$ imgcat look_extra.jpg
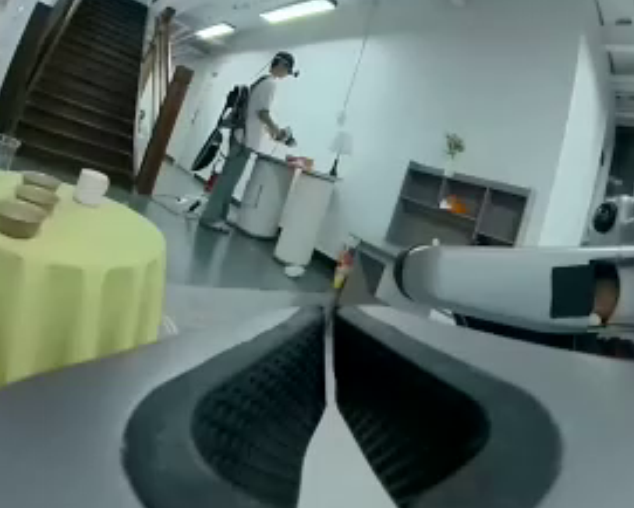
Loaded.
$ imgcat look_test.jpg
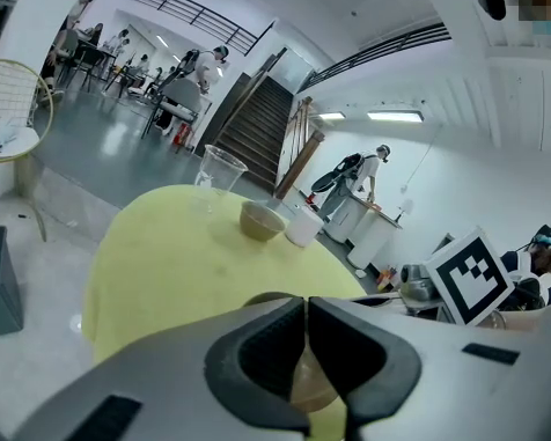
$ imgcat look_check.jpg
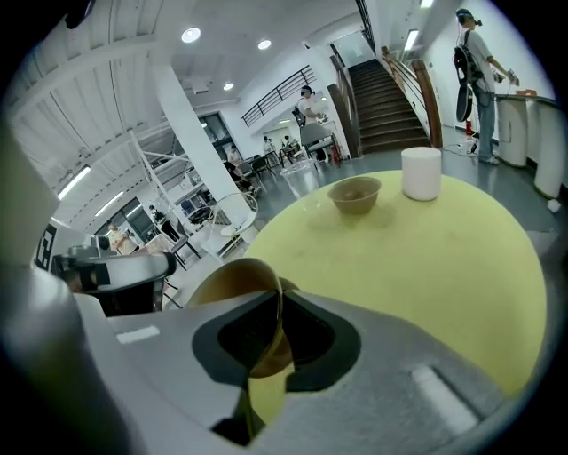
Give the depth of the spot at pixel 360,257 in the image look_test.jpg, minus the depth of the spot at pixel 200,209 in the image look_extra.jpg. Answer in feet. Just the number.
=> -4.2
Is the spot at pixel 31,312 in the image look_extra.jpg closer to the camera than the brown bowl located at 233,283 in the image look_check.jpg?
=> no
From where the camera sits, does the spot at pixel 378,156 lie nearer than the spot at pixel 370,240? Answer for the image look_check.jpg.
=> no
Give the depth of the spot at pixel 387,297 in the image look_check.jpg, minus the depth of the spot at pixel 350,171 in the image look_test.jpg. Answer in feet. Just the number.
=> -7.1
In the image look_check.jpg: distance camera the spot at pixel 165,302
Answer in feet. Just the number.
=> 5.3
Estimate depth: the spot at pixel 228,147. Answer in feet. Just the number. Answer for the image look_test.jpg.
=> 8.9
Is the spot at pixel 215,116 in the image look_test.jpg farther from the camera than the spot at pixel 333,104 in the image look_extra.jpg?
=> no
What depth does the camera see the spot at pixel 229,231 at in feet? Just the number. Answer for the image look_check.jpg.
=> 4.1
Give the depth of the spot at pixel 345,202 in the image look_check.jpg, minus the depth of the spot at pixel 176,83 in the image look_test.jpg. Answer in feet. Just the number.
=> -3.9
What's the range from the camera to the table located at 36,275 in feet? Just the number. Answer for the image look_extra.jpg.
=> 2.0
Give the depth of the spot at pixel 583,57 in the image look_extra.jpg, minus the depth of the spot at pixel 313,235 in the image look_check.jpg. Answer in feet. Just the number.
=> 4.7
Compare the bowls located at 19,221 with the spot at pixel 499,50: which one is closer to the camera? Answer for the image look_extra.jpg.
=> bowls located at 19,221
